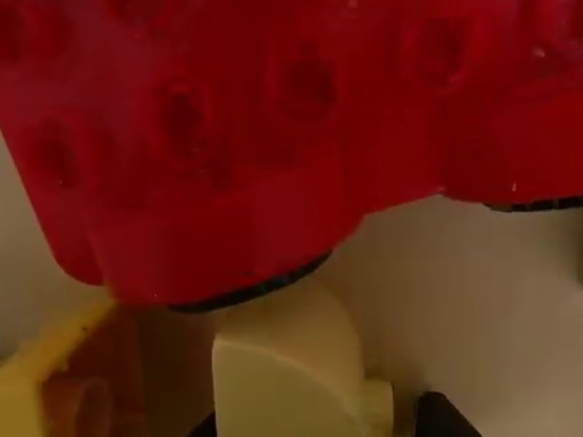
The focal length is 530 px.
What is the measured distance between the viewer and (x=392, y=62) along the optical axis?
0.206 ft

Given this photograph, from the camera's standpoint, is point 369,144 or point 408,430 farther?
point 408,430

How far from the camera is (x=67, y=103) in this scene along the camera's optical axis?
0.07 m

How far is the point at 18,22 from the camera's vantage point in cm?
6.7

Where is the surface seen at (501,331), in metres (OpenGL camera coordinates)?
(0.038, -0.021, -0.092)

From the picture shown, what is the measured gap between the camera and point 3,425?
0.220 ft

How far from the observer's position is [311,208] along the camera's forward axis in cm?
6.2

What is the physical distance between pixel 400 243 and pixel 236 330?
0.115ft

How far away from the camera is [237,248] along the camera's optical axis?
0.06m

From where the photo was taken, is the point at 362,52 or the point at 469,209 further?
the point at 469,209

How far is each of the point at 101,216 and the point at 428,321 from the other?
0.190 ft

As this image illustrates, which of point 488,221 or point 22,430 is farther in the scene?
point 488,221

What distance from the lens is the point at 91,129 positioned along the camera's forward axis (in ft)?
0.22

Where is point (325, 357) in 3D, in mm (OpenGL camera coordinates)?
(5, -19, -70)

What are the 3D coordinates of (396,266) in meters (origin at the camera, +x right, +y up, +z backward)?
(0.019, -0.008, -0.091)

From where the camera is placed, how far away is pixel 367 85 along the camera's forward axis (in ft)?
0.21

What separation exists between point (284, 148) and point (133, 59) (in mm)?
21

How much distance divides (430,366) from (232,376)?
4.4 centimetres

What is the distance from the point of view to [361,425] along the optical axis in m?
0.07

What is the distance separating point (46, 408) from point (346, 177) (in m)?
0.05

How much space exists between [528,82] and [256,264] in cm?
3.8
